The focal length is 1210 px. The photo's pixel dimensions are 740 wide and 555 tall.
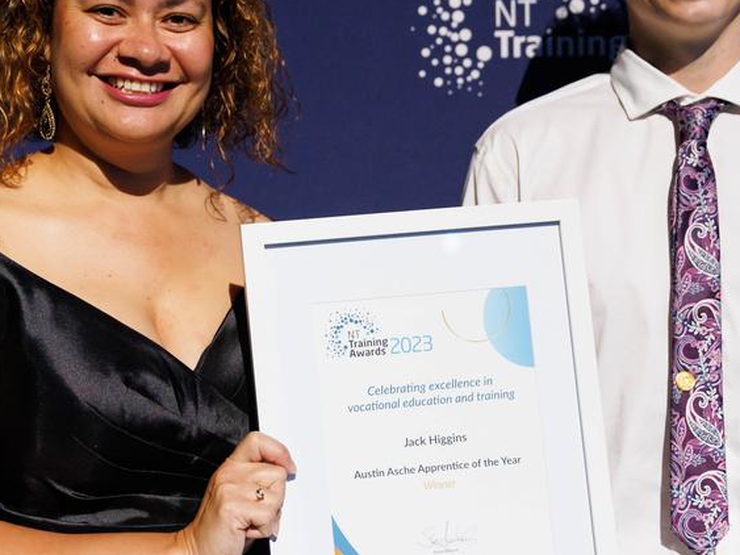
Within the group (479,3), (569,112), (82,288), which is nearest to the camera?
(82,288)

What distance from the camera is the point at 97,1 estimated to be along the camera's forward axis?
1570mm

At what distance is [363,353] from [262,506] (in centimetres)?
24

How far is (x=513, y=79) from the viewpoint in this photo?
2.59 m

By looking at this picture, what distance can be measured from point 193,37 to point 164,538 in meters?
0.65

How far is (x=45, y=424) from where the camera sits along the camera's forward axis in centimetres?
151

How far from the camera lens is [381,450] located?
1545mm

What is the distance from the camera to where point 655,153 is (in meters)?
1.82

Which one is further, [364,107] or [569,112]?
[364,107]

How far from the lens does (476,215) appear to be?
62.3 inches

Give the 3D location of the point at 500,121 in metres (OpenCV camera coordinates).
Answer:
(0.21, -0.25, 1.96)

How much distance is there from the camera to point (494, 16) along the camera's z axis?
257 cm

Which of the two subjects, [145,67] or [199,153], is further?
[199,153]

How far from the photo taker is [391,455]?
1.55 meters

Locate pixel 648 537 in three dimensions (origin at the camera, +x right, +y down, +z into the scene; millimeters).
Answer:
(400, 373, 1745)

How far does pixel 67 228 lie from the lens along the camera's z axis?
160cm

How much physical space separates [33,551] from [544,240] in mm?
753

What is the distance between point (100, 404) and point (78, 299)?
0.14m

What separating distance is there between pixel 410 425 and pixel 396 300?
16 cm

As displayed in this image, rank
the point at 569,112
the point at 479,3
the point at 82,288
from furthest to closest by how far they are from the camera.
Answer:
the point at 479,3 > the point at 569,112 > the point at 82,288

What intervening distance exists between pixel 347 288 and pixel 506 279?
212 mm

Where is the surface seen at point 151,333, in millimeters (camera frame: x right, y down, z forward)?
(-284, 72, 1574)

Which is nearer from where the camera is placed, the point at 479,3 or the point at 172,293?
the point at 172,293
